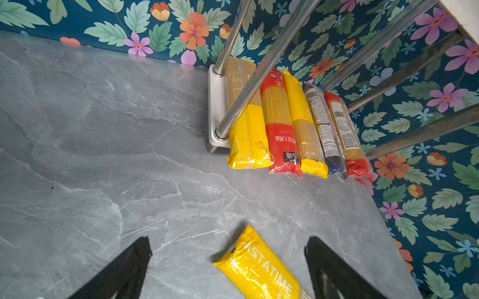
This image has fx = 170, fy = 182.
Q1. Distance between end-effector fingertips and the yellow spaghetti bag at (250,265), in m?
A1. 0.239 m

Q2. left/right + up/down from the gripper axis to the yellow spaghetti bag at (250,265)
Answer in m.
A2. right: 0.033 m and down: 0.209 m

